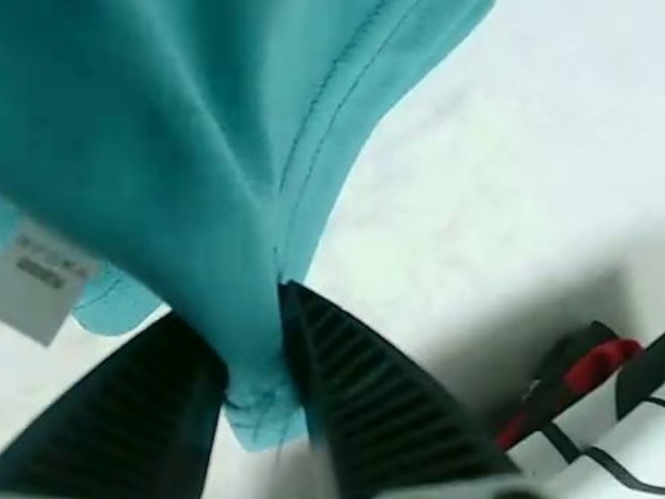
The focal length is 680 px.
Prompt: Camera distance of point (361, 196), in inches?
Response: approximately 7.8 in

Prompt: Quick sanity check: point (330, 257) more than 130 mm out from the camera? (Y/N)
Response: Y

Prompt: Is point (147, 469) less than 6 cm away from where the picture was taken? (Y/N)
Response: N

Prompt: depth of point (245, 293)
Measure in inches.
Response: approximately 5.0 in

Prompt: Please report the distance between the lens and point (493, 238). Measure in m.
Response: approximately 0.214 m

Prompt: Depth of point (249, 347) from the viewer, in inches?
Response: approximately 4.9 in

